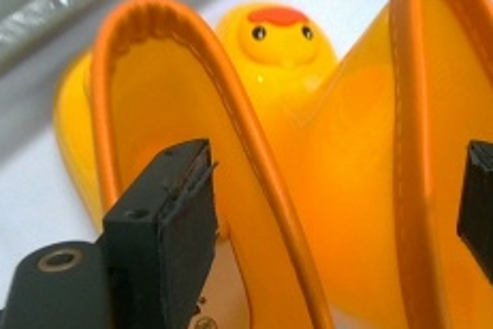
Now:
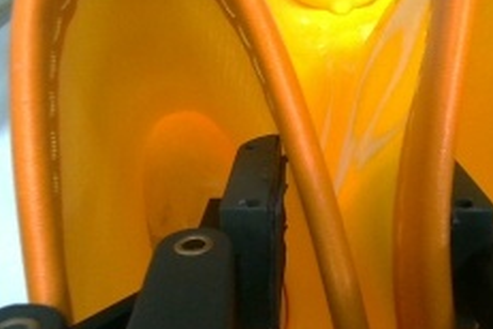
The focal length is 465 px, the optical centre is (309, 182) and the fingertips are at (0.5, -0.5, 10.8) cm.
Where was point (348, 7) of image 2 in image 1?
[293, 64]
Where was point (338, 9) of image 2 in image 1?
[285, 65]
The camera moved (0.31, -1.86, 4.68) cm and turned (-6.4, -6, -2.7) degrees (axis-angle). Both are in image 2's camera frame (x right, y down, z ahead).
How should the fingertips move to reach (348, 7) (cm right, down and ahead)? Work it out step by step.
In image 1: (293, 64)
Lens distortion: small
Corrected for the turn = (293, 64) rotated by (6.4, 6, 2.7) degrees = (349, 7)
Disparity in x = 349 - 348 = 1 px, too small to triangulate
Depth by eye ≈ 21.3 cm
Right of the camera = (x - centre x) × depth / focal length = (348 - 309) × 21.3 / 465 = 1.8 cm
Down from the camera = (y - centre y) × depth / focal length = (7 - 182) × 21.3 / 465 = -8.0 cm
Offset = (right, down, depth) - fingertips = (1.8, -8.0, 21.3) - (0.5, -0.5, 10.8) = (1.3, -7.5, 10.5) cm
Between the fingers? no
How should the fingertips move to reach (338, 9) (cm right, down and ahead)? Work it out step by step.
In image 1: (285, 65)
Lens distortion: small
Corrected for the turn = (285, 65) rotated by (6.4, 6, 2.7) degrees = (341, 8)
Disparity in x = 341 - 338 = 3 px, too small to triangulate
Depth by eye ≈ 21.3 cm
Right of the camera = (x - centre x) × depth / focal length = (338 - 309) × 21.3 / 465 = 1.3 cm
Down from the camera = (y - centre y) × depth / focal length = (9 - 182) × 21.3 / 465 = -7.9 cm
Offset = (right, down, depth) - fingertips = (1.3, -7.9, 21.3) - (0.5, -0.5, 10.8) = (0.8, -7.4, 10.5) cm
Between the fingers? no
